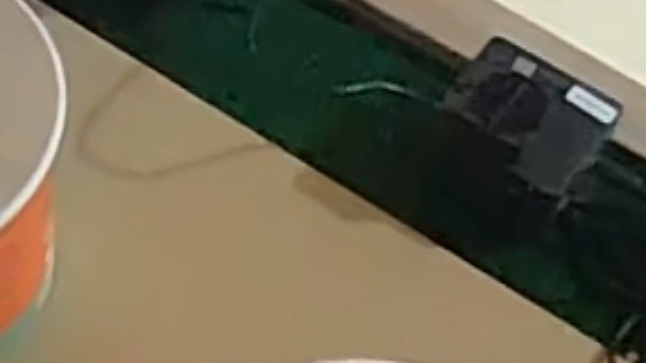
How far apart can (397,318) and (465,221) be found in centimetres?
6.1

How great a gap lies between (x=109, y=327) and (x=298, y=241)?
10.2 cm

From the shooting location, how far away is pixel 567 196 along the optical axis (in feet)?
2.095

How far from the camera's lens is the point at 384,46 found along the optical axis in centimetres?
71.6

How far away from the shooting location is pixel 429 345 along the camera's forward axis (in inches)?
25.24

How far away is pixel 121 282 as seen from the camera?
62.8 cm

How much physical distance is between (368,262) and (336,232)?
21 millimetres

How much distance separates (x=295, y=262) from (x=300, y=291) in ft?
0.049

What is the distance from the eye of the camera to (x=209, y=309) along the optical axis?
0.636 m

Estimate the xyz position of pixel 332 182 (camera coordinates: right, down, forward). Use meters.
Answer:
(0.004, 0.001, 0.656)

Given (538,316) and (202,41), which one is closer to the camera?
(538,316)

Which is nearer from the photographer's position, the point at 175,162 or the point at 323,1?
the point at 175,162

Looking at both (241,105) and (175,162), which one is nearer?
(175,162)

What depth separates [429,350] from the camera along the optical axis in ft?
2.104

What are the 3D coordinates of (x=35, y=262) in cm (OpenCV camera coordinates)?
(-12.1, 3.4, 53.3)

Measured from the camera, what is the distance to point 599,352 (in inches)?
24.52

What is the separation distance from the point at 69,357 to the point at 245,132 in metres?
0.147

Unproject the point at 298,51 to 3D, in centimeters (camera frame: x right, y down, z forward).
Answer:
(-1.4, -7.2, 71.0)

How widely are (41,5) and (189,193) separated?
14.8 centimetres

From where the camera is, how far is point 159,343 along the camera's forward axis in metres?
0.631

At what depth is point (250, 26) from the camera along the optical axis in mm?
709
